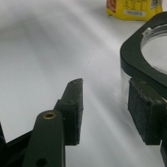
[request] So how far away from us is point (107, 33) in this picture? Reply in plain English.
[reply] From where the picture was taken, point (107, 33) is about 25.1 cm away.
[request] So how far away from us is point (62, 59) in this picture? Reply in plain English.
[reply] From where the picture was taken, point (62, 59) is about 24.3 cm away.
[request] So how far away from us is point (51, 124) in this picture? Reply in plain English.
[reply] From where the picture was taken, point (51, 124) is about 6.6 cm away.
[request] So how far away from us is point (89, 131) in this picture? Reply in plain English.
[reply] From where the picture was taken, point (89, 131) is about 17.4 cm away.
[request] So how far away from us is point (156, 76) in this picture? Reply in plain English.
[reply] From where the picture was taken, point (156, 76) is about 9.8 cm away.
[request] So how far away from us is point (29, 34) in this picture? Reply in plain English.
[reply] From where the picture was taken, point (29, 34) is about 29.5 cm away.
